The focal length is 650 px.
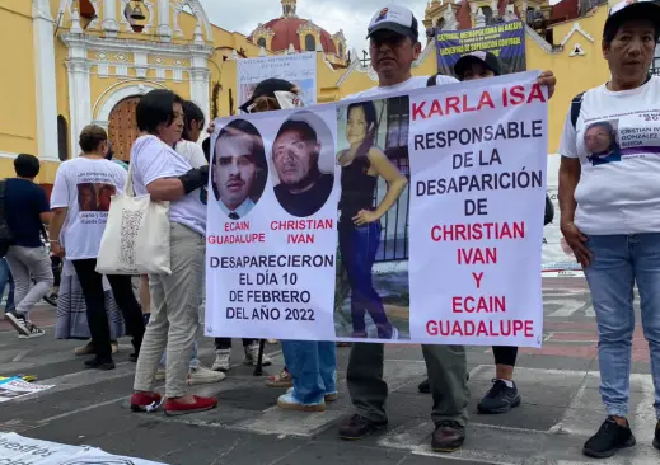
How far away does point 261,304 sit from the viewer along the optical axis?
335 centimetres

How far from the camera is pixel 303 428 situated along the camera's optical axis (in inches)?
129

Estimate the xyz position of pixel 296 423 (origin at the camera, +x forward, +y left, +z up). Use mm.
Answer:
(3363, 169, -979)

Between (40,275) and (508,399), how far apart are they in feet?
17.8

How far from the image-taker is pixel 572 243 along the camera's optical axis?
2.86 m

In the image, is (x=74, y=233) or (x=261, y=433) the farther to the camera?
(x=74, y=233)

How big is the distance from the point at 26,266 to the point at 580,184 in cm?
619

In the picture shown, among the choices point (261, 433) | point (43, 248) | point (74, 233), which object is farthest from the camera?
point (43, 248)

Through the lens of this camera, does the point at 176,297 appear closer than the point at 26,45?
Yes

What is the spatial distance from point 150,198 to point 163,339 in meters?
0.82

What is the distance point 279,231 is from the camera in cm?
332

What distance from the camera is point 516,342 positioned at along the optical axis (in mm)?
2637

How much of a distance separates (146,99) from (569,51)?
2380 cm

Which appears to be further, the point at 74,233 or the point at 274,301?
the point at 74,233

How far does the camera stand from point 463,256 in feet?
9.13

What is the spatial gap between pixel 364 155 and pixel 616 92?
113cm

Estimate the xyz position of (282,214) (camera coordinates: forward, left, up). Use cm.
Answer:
(331, 24, 9)

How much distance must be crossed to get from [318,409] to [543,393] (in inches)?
51.5

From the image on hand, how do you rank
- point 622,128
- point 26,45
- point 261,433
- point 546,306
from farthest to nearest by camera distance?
1. point 26,45
2. point 546,306
3. point 261,433
4. point 622,128

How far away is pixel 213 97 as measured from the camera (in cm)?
2444

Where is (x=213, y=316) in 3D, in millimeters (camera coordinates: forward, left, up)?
(3521, 625, -452)

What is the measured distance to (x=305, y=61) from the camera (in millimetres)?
10204

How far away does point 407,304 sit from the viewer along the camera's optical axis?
291 cm
